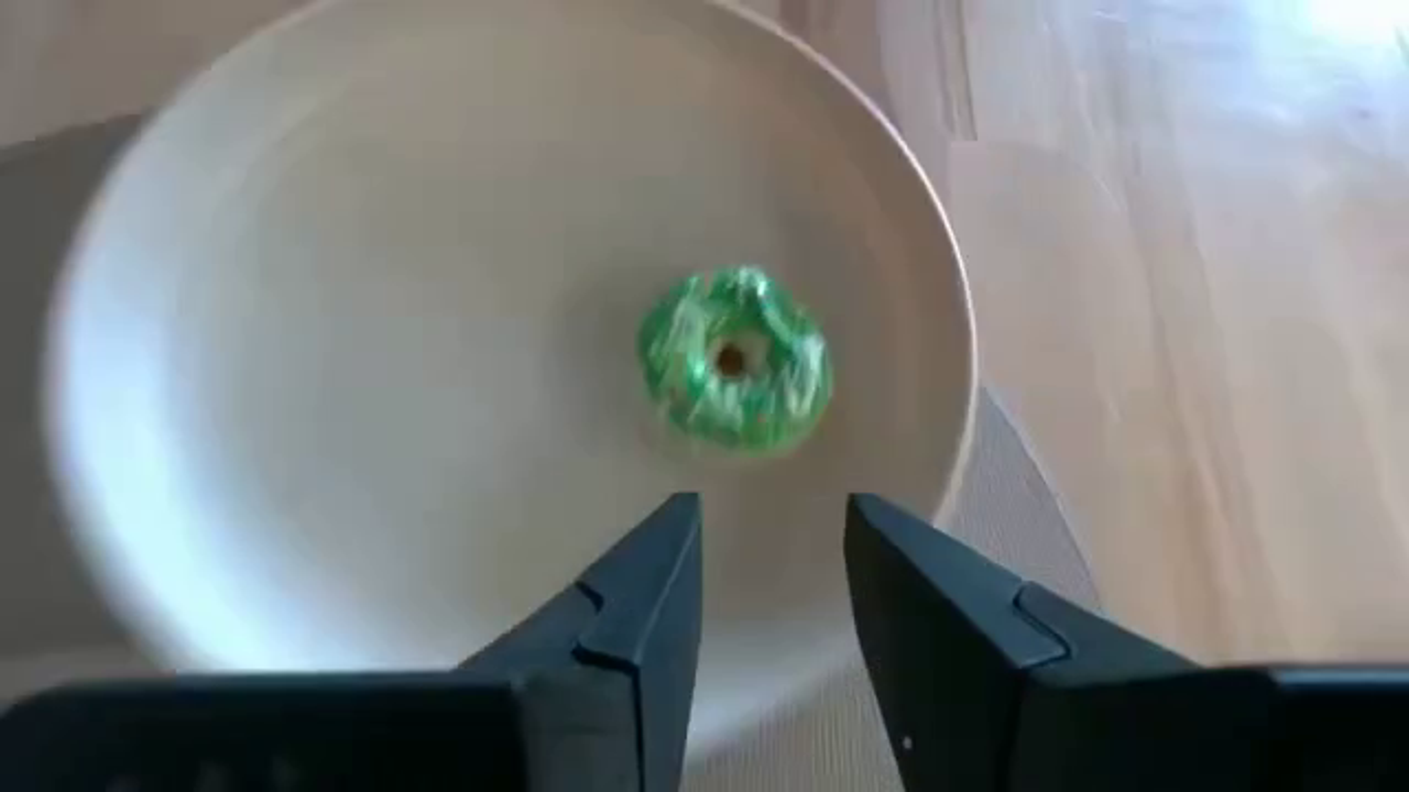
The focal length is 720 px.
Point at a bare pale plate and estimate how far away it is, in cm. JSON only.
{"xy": [333, 331], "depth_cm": 16.1}
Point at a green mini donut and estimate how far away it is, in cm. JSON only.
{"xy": [732, 357], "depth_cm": 16.2}
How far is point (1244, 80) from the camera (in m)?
0.246
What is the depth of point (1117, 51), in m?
0.240
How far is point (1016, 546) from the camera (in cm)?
17.9
